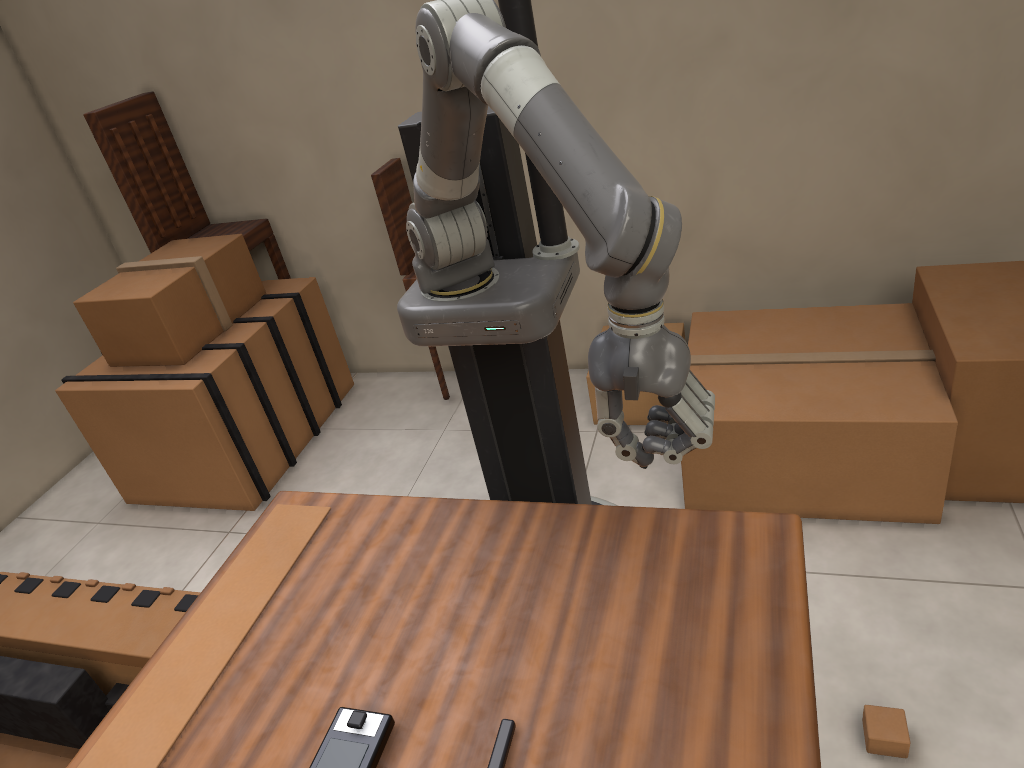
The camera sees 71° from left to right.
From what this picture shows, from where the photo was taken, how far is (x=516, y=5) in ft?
3.69

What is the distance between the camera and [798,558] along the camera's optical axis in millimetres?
1030

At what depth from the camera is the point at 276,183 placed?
2.95 m

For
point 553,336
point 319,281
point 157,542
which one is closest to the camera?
point 553,336

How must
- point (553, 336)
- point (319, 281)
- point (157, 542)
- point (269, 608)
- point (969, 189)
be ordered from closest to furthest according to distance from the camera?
point (269, 608)
point (553, 336)
point (969, 189)
point (157, 542)
point (319, 281)

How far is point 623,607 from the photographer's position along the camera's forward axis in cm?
101.5

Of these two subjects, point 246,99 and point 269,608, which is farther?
point 246,99

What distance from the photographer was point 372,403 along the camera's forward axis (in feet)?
10.34

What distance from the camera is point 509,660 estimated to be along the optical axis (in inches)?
38.47

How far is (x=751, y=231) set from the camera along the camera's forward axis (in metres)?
2.54

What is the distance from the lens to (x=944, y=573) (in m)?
1.87

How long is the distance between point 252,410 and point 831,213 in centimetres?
216.6

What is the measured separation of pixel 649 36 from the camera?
228.3 cm

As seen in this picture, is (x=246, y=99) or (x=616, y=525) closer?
(x=616, y=525)

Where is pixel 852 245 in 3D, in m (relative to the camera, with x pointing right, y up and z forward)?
(1.177, 0.479, 2.477)

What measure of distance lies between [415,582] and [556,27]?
1.93m

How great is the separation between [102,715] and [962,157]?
2.91 meters

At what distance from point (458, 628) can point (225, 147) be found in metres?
2.54

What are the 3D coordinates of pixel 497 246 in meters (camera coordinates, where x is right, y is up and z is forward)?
(-0.028, 0.263, 1.372)

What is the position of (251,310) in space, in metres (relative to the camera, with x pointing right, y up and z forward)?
(-1.038, 0.293, 2.855)

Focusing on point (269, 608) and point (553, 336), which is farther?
point (553, 336)

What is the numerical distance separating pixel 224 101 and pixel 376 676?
8.330 feet

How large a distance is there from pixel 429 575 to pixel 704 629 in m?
0.43
